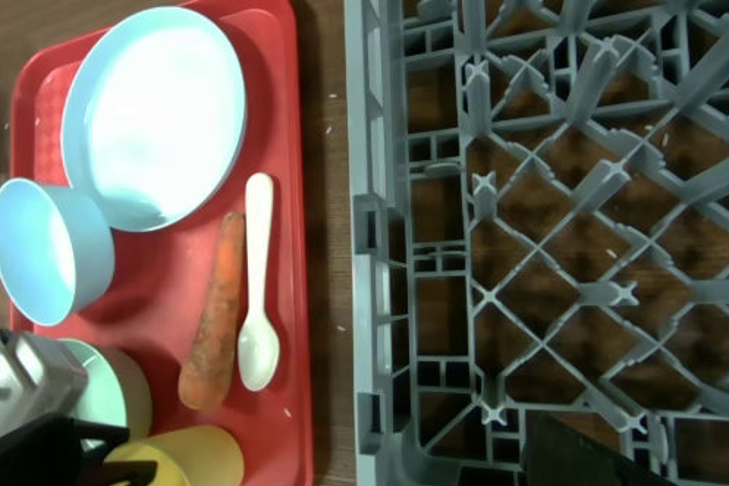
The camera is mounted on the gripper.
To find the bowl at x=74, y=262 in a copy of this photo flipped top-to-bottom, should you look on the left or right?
left
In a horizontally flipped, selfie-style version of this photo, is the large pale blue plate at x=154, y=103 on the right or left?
right
